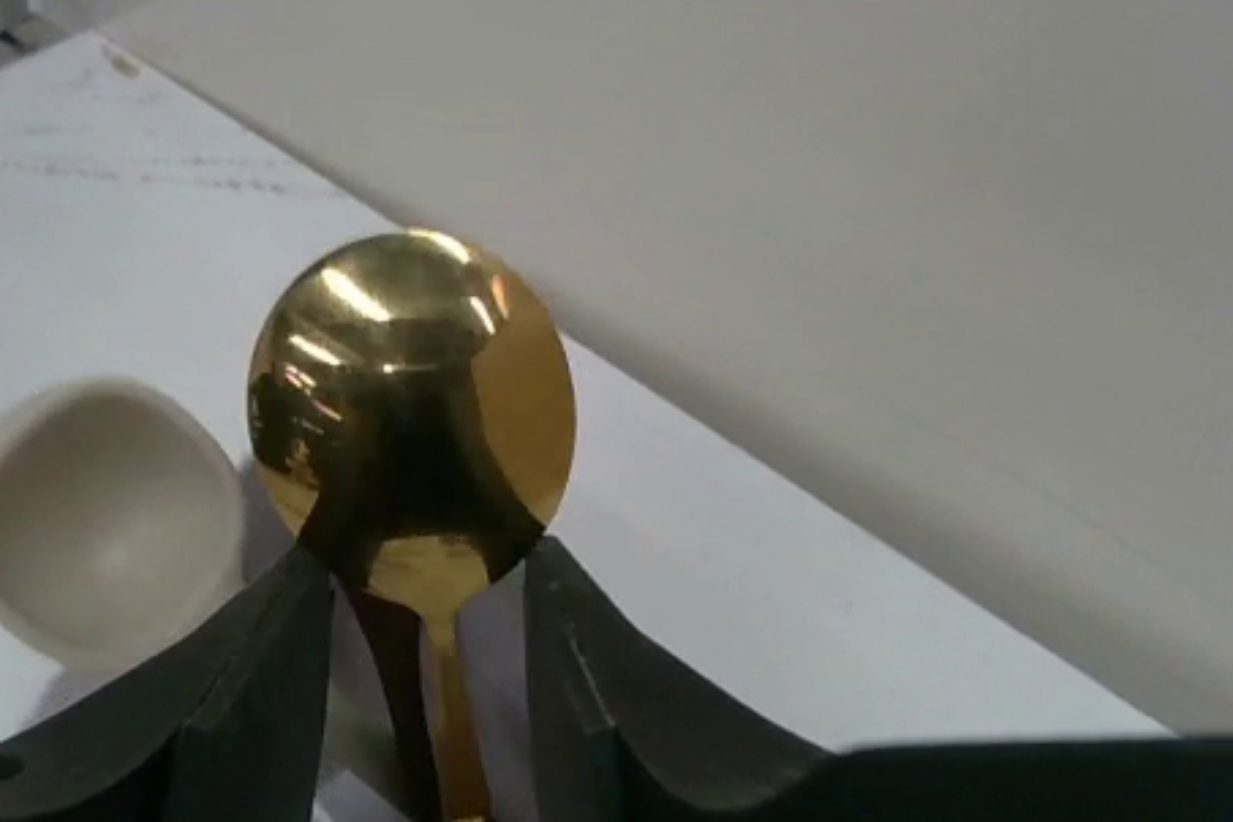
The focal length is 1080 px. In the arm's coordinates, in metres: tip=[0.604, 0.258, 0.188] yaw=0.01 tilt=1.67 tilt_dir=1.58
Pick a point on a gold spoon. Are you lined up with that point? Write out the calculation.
Gold spoon: pixel (409, 376)
Where the gripper would land if lowered straight down: (427, 563)
Gap right in the image ≈ 0.001 m
Gap up in the image ≈ 0.003 m
Image right, in the arm's axes = (cos(yaw), sin(yaw)) = (cos(0.01), sin(0.01)) = (1.000, 0.010)
Image up, in the arm's axes = (-sin(yaw), cos(yaw)) = (-0.010, 1.000)
Move = gap right × image right + gap up × image up = 0.001 × (1.000, 0.010) + 0.003 × (-0.010, 1.000) = (0.001, 0.003) m
Target = tip + move = (0.604, 0.258) + (0.001, 0.003) = (0.605, 0.261) m
Distance to move = √(0.001² + 0.003²) = 0.003 m
Lined up (within 0.02 m)? 0.003 < 0.02, so yes
